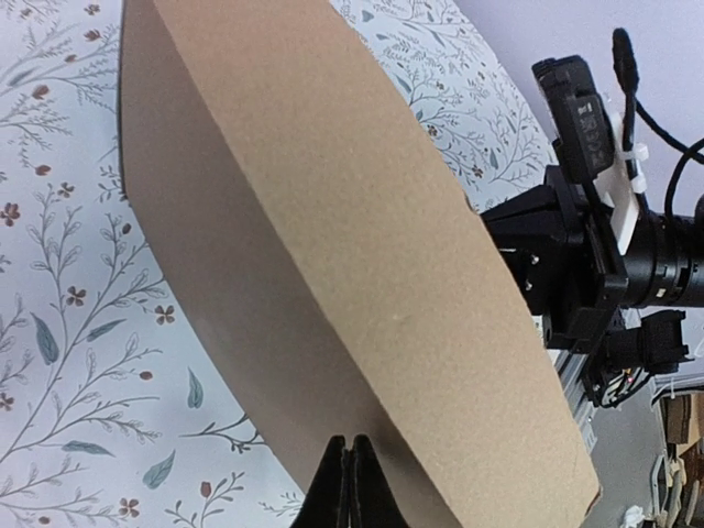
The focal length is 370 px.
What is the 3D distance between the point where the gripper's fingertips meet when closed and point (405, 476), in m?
0.02

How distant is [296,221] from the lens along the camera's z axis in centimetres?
8.2

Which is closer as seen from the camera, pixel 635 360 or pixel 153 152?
pixel 153 152

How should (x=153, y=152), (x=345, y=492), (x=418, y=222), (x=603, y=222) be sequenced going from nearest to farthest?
(x=345, y=492) < (x=418, y=222) < (x=153, y=152) < (x=603, y=222)

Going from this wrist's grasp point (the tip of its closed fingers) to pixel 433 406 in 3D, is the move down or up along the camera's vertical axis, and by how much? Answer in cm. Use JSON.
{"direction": "up", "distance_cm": 1.7}

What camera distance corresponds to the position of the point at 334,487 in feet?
0.22

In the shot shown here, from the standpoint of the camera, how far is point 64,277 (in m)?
0.20

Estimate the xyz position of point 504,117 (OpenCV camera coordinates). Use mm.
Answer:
(236, -214, 509)

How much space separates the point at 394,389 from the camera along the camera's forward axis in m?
0.08

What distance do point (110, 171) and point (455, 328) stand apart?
254 millimetres

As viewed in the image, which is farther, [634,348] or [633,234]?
[634,348]

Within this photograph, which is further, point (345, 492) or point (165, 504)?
point (165, 504)

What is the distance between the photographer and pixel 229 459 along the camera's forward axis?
0.22 metres

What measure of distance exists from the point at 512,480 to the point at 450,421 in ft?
0.10

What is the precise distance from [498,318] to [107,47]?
1.157 feet

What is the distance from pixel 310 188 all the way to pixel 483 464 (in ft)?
0.27

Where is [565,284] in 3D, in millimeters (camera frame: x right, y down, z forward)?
(116, 14, 177)

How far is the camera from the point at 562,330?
0.576 feet

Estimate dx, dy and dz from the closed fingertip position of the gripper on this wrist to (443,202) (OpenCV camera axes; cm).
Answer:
(2.5, -6.7, 0.5)

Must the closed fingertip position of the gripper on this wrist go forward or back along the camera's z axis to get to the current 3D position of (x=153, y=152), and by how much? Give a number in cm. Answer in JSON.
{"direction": "forward", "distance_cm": 4.3}

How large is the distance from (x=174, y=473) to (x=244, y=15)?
24.8cm

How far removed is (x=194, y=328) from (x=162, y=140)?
0.468 feet

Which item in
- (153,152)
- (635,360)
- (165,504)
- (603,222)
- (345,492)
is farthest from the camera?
(635,360)

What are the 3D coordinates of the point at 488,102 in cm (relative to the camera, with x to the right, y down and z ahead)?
(20.8, -23.0, 49.8)

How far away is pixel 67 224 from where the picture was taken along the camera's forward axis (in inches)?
8.05

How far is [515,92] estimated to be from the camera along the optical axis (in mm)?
561

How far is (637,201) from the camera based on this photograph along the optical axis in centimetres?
13.3
